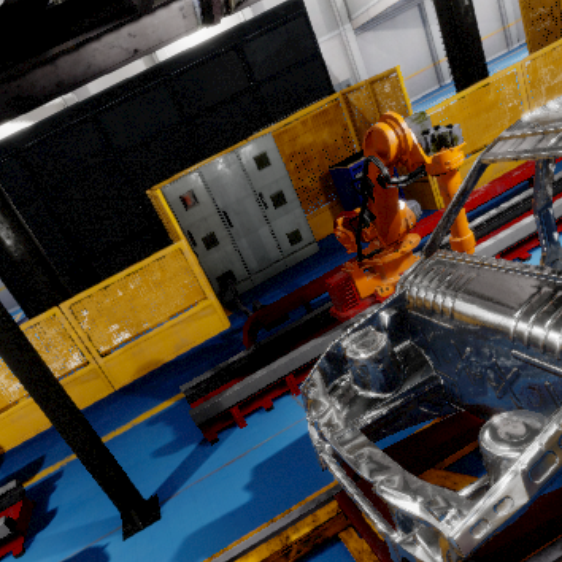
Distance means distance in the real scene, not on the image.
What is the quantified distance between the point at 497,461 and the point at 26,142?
1324 centimetres

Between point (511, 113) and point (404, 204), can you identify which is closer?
point (404, 204)

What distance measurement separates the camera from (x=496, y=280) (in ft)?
8.81

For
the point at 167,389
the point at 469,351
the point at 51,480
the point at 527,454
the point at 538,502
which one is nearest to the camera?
the point at 527,454

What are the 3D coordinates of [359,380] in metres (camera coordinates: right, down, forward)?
(0.49, 0.64, 3.14)

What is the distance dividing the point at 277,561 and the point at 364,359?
1.40 metres

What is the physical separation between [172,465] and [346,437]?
2896 mm

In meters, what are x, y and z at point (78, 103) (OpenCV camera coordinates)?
(-4.81, -4.06, 12.80)

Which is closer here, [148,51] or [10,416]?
[148,51]

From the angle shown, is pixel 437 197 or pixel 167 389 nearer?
pixel 167 389

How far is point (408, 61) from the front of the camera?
84.8 feet

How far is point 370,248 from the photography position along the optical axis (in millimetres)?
5685

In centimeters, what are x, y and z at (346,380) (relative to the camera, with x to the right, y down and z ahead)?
(44, 68, 333)

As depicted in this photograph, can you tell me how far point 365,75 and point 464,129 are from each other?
1770cm

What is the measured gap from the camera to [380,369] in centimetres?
305

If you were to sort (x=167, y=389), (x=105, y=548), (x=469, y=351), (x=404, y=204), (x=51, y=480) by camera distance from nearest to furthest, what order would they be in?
1. (x=469, y=351)
2. (x=105, y=548)
3. (x=404, y=204)
4. (x=51, y=480)
5. (x=167, y=389)

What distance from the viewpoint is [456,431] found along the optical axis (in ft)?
10.3

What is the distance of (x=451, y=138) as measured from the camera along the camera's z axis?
3995mm

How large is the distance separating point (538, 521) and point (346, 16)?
997 inches

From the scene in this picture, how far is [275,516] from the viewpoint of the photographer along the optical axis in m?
3.57

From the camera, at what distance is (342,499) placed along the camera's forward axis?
2.91 m

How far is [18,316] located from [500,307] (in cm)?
2064

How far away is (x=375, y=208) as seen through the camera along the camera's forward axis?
4.72m
